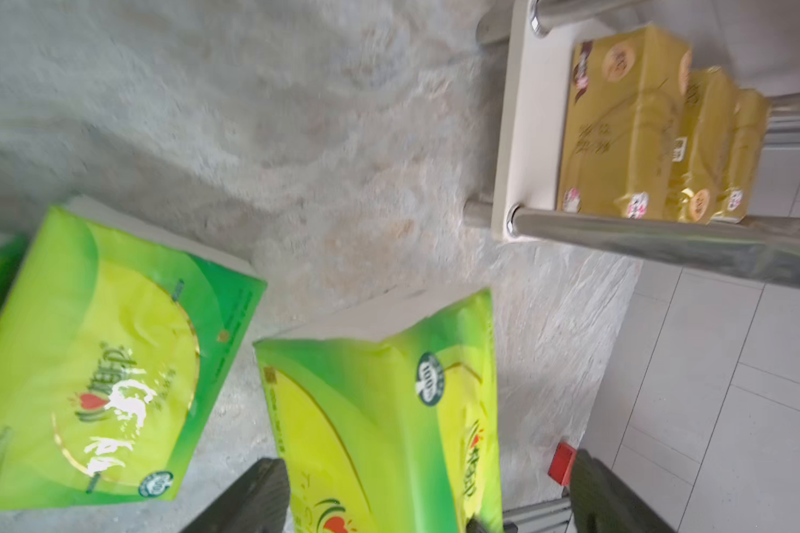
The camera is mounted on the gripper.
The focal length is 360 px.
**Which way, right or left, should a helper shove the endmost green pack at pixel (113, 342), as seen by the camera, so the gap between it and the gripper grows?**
Left

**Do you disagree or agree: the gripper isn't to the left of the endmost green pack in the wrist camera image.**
Agree

